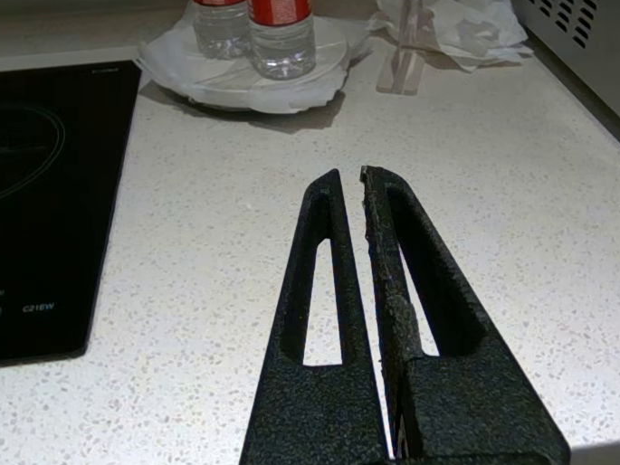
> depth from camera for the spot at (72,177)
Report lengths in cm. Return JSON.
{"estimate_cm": 52.2}
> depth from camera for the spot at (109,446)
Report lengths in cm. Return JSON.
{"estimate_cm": 34.1}
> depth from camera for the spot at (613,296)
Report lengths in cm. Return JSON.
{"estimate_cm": 41.3}
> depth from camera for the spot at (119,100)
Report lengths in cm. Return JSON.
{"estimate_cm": 62.4}
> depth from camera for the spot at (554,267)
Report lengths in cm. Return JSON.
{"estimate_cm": 43.4}
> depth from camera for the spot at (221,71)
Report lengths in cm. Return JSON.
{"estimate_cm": 61.1}
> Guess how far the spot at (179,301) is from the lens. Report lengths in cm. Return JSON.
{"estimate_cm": 41.8}
